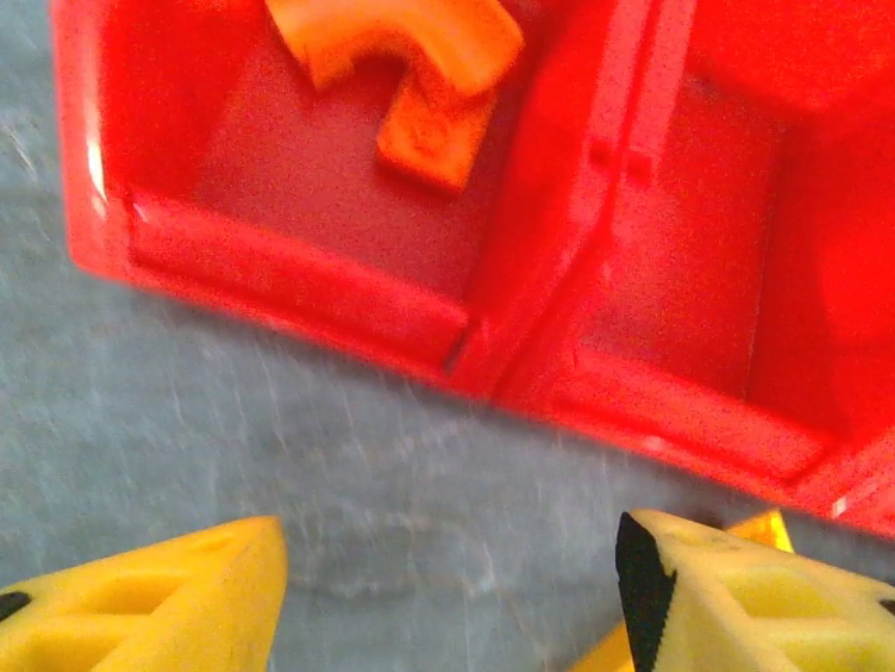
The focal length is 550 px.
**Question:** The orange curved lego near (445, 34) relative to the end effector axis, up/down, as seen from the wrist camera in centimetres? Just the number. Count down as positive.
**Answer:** -8.3

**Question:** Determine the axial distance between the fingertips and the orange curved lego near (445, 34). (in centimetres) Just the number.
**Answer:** 13.7

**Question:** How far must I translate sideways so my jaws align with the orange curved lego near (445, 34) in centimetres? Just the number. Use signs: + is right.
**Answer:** -0.2

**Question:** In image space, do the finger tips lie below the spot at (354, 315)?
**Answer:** yes

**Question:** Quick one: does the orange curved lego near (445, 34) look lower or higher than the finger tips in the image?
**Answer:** higher

